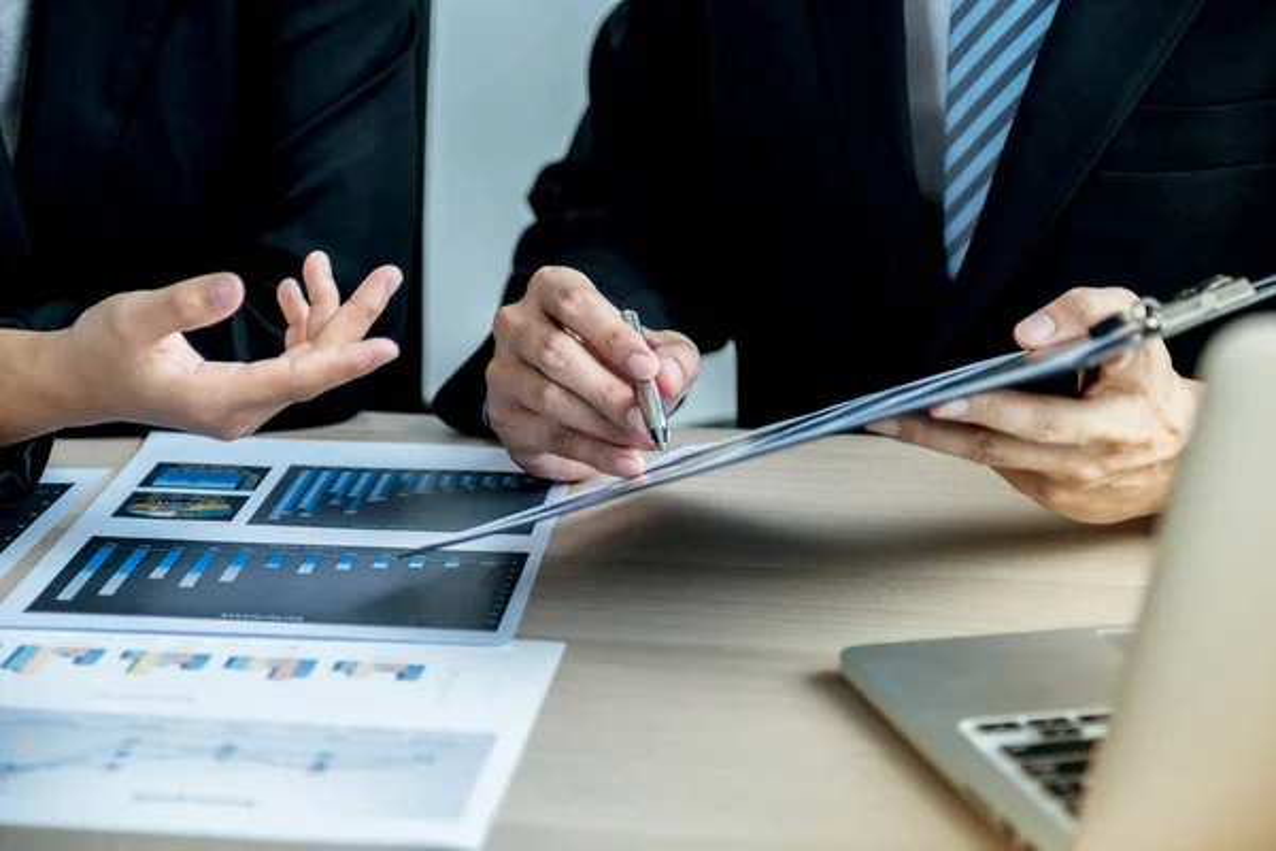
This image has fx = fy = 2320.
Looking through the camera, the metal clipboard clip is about 924 millimeters away.
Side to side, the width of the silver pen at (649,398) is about 9 millimeters.
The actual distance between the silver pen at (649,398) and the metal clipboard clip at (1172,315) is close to 270 millimeters.
